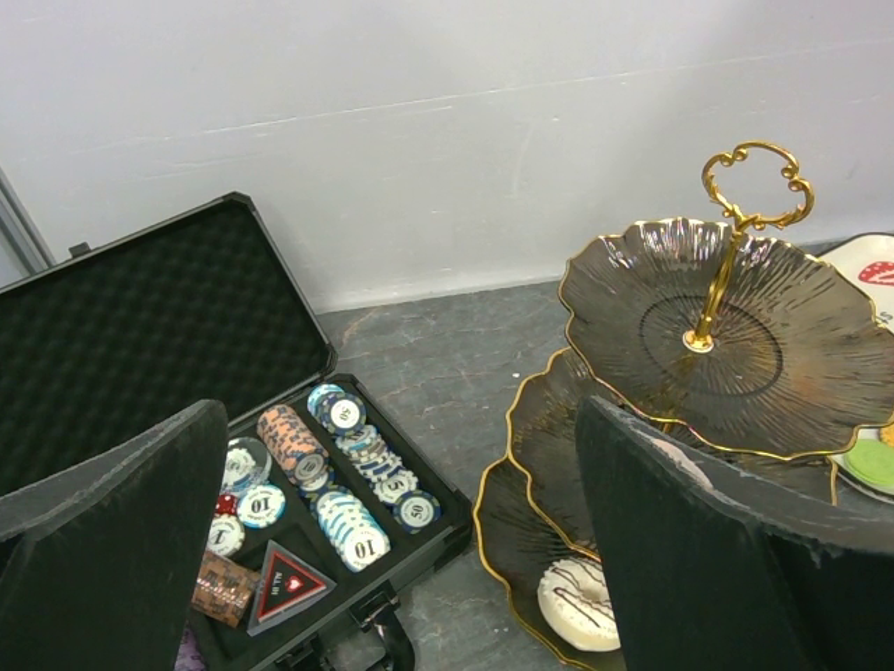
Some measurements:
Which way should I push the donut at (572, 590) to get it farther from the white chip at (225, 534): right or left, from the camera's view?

right

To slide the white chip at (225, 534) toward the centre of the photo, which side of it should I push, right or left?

left

